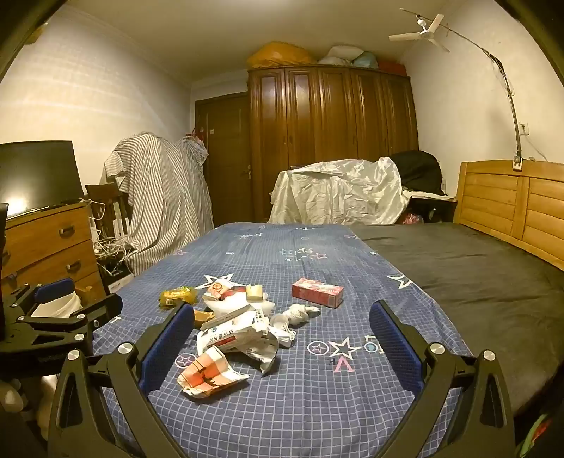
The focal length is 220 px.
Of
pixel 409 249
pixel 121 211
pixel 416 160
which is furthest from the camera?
pixel 416 160

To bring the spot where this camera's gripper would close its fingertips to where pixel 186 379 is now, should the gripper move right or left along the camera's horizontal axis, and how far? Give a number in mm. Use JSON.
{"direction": "left", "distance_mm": 142}

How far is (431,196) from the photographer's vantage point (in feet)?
4.42

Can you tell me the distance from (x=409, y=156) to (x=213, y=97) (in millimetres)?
2622

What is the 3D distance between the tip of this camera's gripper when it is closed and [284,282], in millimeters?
500

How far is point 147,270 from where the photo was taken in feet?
2.24

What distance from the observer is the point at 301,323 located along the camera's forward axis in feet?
1.38

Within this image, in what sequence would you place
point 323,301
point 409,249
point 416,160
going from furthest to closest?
point 416,160, point 409,249, point 323,301

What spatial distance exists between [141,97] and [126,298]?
217.7cm

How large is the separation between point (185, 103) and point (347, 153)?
228.2 centimetres

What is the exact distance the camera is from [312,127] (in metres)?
2.06

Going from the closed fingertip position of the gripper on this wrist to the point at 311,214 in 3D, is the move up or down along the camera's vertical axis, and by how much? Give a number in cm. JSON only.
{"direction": "up", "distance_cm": 25.3}

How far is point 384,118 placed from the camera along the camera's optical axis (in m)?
1.95

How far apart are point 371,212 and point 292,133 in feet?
3.90

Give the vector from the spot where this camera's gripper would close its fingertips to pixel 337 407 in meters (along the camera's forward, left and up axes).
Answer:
(0.094, -0.075, -0.188)

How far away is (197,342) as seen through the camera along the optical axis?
346mm

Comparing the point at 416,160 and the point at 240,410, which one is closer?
the point at 240,410

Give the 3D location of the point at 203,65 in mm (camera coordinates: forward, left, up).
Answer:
(2004, 1015, 2311)

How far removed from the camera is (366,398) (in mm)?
231

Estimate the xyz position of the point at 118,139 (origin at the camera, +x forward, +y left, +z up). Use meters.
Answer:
(1.345, 1.420, 0.890)

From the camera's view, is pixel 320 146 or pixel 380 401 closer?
pixel 380 401

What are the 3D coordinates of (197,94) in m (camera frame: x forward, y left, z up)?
(2.461, 1.223, 2.146)

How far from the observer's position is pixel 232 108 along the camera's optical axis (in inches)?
98.78

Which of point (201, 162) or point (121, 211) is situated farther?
point (201, 162)

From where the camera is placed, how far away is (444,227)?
121.8cm

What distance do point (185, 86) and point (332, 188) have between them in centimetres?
257.0

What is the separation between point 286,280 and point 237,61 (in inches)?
114.17
